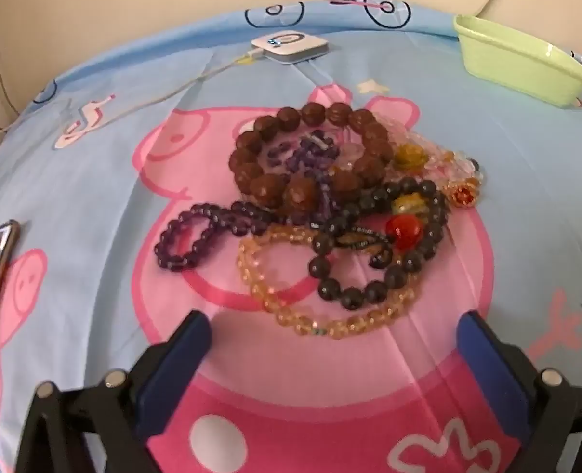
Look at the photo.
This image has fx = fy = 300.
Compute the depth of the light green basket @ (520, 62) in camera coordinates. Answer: 7.2 inches
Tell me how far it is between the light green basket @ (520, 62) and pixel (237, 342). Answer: 12.7 inches
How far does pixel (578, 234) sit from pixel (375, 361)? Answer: 5.7 inches
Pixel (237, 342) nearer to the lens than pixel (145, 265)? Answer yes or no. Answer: yes
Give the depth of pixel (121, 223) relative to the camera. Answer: 6.2 inches
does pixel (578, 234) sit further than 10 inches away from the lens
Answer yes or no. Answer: no
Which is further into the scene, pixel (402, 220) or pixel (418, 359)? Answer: pixel (402, 220)
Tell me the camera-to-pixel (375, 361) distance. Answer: 3.9 inches
